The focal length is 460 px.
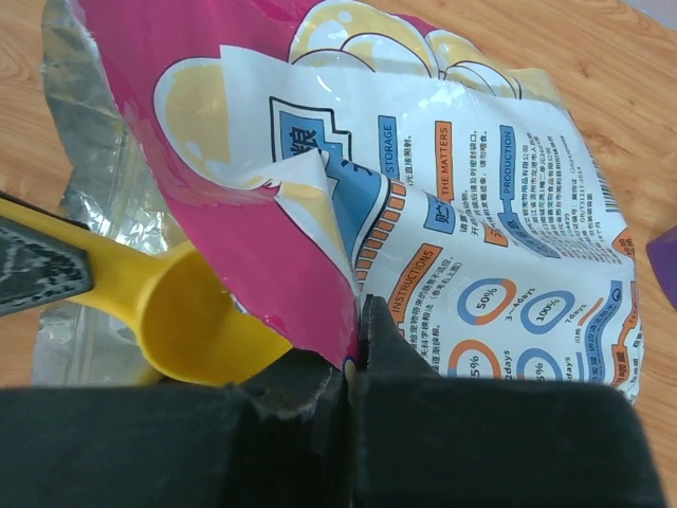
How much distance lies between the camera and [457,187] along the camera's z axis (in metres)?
0.171

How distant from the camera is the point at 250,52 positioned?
147mm

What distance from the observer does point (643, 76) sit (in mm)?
418

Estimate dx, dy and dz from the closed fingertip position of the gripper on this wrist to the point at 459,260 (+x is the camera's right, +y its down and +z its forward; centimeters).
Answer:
(3.7, -1.5, 0.9)

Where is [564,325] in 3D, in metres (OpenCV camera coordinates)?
(0.085, 0.027, 0.163)

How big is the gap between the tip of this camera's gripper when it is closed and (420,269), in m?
0.027

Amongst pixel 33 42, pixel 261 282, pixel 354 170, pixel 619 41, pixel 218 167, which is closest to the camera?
pixel 261 282

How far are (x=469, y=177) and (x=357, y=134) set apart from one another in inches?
1.85

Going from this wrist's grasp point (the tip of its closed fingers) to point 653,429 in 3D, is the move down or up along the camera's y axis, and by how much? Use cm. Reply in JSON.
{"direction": "down", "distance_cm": 13.9}

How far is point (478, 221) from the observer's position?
0.547 feet

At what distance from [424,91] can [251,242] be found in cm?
10.6

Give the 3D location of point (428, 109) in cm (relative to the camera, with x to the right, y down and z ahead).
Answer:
(3.5, -5.5, 17.1)

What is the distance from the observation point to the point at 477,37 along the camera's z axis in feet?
1.337

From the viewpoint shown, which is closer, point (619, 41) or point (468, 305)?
point (468, 305)

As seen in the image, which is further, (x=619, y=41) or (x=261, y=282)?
(x=619, y=41)

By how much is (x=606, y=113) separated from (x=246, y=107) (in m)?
0.400

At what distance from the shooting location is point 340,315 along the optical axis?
10.4cm

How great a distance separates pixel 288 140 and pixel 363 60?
0.155 ft

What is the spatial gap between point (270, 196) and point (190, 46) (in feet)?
0.181

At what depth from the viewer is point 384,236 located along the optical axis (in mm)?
153

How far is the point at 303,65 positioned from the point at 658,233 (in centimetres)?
39.8

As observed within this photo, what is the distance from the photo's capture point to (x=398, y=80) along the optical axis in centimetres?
17.0

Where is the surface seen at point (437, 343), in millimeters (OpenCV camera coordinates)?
(35, 32, 159)

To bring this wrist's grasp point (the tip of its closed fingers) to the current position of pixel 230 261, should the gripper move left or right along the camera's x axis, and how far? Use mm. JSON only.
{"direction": "left", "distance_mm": 28}

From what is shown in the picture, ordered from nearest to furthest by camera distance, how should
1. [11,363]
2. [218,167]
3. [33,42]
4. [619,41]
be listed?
[218,167] → [11,363] → [33,42] → [619,41]

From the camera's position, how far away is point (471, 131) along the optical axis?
0.173 meters

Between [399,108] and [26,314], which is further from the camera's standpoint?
[26,314]
